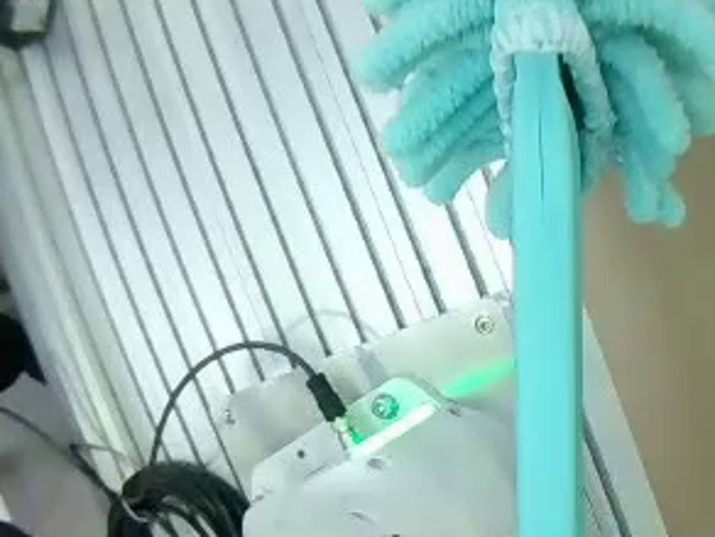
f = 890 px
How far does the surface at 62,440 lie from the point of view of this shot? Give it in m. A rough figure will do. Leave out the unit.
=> 0.72
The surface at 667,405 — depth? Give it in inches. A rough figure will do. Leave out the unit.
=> 13
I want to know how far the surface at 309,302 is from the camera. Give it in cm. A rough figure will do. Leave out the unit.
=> 58
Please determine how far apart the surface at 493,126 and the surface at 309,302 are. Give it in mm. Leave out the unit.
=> 446
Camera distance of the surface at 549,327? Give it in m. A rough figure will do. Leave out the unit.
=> 0.12
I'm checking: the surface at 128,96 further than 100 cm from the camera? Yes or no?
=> No
